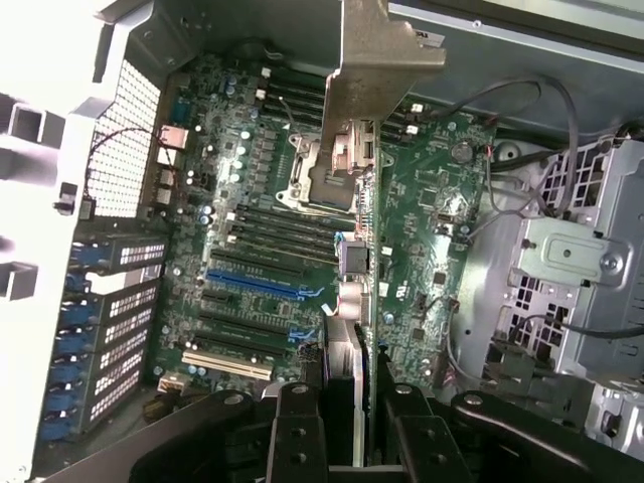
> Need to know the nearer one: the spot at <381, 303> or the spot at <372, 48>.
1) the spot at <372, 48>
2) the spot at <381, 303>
1)
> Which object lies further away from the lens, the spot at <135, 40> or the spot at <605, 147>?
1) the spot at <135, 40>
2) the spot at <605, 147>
2)
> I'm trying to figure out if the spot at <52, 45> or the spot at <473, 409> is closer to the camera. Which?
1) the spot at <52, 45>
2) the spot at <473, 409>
2)
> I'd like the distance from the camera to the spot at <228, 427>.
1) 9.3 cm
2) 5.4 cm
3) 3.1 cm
1)
